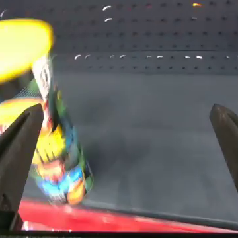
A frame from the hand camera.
please estimate depth for the standing can at pixel (51,147)
Answer in meters. Leave out the unit. Answer: 0.160
In this picture, how far from the camera is pixel (171,49) in meters? Leave out the unit. Answer: 0.418
Give the depth of pixel (62,71) relative to the camera. Answer in meters. Leave out the unit. Answer: 0.491
Of pixel (226,28) and pixel (129,187), is the latter farther from the camera? (Y/N) Answer: N.
So how far away from us is pixel (188,80) in this picture in meters? Leave out the unit. Answer: 0.443
What's the distance from my viewpoint to pixel (75,86) in meters? Leave out the unit. Answer: 0.450
How far away does pixel (125,32) sit from the point where this was shot in meters? Leave out the unit. Answer: 0.412
